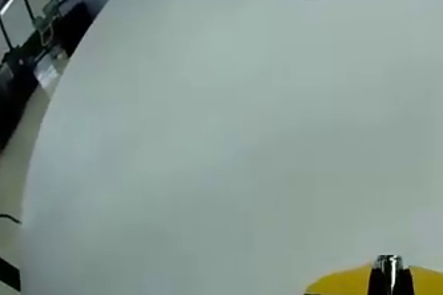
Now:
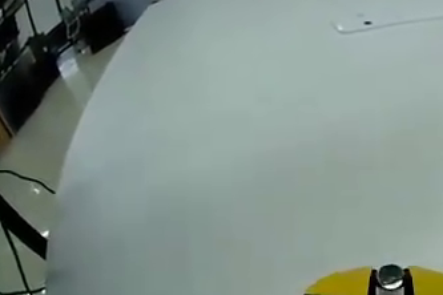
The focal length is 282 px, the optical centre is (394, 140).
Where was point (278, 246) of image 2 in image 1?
out of view
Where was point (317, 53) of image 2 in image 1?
[278, 25]
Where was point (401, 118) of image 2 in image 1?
[387, 100]
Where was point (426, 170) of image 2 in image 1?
[427, 172]
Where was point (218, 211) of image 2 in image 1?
[164, 248]
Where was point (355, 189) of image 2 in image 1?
[332, 208]
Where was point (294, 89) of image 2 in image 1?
[249, 72]
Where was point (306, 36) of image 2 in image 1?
[266, 6]
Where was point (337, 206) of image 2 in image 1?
[308, 236]
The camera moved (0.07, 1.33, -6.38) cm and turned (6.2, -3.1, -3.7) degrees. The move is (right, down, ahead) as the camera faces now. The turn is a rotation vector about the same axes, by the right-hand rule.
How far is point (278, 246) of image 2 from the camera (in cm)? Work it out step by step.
Same point in image 1: out of view, so can't triangulate
Depth ≈ 16.8 cm
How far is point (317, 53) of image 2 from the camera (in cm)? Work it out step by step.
Same point in image 1: (278, 25)
Lens distortion: too large to triangulate
Depth ≈ 32.6 cm
